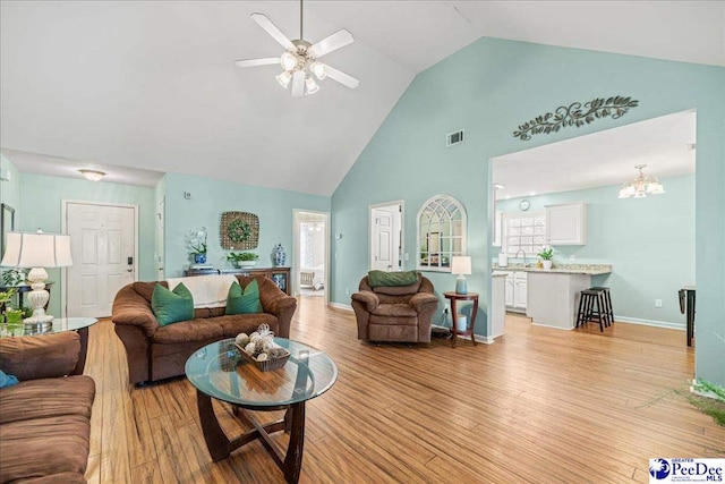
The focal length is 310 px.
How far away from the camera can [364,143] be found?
6.17 metres

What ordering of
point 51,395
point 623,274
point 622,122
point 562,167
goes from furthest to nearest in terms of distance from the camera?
point 623,274
point 562,167
point 622,122
point 51,395

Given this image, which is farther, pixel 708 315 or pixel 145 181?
pixel 145 181

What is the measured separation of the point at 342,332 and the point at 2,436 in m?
3.65

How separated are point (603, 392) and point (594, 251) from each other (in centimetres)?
403

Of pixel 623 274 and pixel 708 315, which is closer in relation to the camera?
pixel 708 315

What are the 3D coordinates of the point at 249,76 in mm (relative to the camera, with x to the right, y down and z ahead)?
(-1528, -2242, 4141)

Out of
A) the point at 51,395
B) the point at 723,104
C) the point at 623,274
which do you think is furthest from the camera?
the point at 623,274

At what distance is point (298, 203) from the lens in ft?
21.7

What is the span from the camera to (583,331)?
191 inches

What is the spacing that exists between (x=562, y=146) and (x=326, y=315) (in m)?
4.61

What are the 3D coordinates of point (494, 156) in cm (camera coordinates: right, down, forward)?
(180, -116, 418)

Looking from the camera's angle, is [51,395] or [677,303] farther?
[677,303]

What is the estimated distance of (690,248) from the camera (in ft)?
16.0

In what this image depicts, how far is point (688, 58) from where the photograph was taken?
2645mm

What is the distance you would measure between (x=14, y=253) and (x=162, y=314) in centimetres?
118

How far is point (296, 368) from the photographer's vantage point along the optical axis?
2012mm

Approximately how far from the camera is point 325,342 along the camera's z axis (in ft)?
13.7

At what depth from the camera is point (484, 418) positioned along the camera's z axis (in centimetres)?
232

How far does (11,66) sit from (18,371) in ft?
10.7

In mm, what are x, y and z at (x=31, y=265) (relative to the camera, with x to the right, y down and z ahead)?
(-2646, 190, 2439)

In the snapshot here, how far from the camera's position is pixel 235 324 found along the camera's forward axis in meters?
3.28

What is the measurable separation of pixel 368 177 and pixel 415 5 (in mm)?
3070
